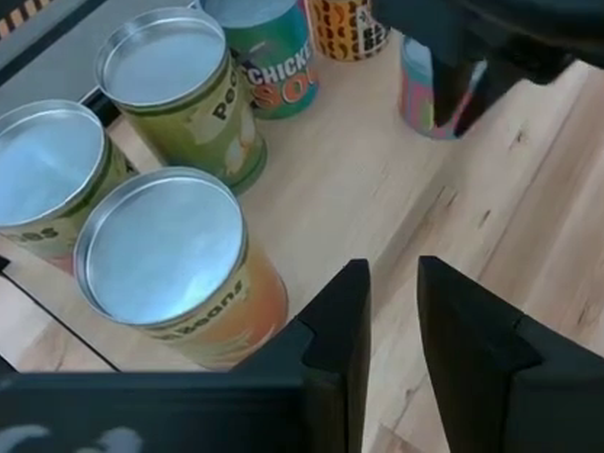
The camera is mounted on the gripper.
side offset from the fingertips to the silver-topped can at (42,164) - left 15.2 centimetres
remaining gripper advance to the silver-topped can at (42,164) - 11.0 centimetres
